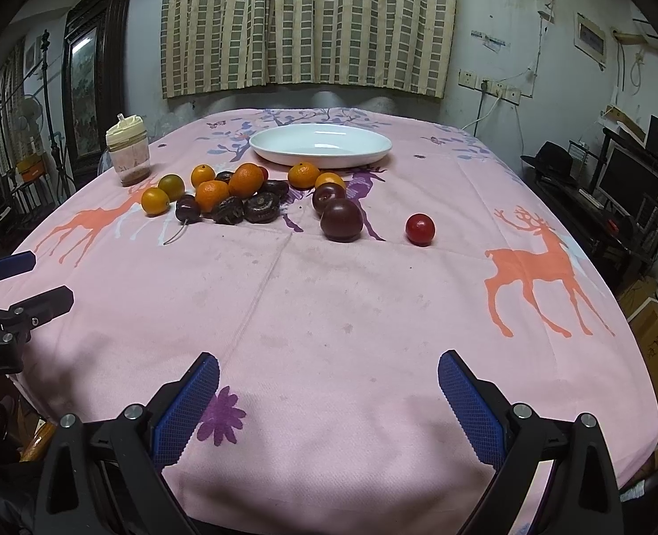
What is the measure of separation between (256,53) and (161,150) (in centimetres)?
71.0

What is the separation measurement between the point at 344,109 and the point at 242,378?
0.857 meters

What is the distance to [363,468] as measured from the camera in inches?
4.23

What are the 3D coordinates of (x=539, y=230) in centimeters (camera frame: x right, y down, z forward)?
(28.8, -5.3, 29.1)

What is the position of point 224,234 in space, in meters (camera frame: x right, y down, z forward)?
(-0.107, -0.034, 0.265)

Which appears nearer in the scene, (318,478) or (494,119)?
(318,478)

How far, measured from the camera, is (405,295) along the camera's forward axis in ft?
0.682

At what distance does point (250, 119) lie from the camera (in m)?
0.701

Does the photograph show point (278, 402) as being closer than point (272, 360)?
Yes

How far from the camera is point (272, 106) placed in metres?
1.174

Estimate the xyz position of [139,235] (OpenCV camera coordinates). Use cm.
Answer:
(-22.6, -4.0, 26.8)

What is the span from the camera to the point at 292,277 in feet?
0.724

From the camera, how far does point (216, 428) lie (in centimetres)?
11.8

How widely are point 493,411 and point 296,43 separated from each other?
4.202 ft

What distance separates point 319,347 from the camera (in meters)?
0.168

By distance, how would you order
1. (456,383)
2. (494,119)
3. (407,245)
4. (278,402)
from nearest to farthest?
(456,383) < (278,402) < (407,245) < (494,119)

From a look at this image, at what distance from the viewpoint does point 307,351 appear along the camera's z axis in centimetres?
16.6

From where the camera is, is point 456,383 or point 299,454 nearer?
point 456,383

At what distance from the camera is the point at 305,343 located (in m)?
0.171

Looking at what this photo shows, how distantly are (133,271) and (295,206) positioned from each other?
7.76 inches

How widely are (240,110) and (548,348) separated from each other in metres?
1.002

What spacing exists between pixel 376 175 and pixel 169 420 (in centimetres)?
39.8

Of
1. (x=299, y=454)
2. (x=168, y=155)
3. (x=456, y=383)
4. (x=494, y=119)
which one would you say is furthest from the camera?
(x=494, y=119)
